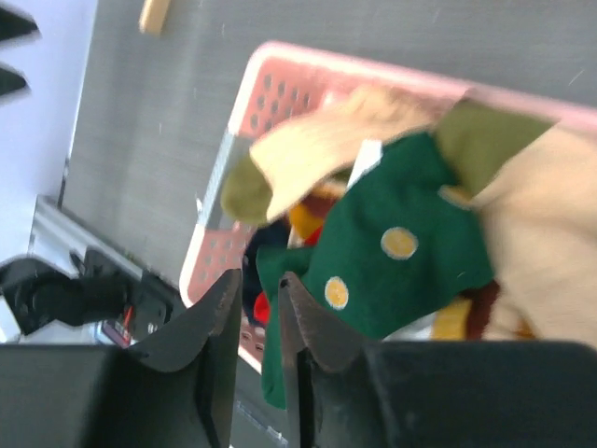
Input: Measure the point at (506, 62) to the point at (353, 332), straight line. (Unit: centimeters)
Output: They're about 25.4 cm apart.
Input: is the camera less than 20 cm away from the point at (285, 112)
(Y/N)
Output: N.
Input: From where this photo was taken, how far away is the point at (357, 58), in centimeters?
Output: Maybe 32.9 cm.
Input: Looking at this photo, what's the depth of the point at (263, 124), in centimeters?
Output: Close to 31.3 cm.
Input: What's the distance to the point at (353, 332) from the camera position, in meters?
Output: Looks like 0.088 m.
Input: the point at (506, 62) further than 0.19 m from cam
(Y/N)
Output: Y.
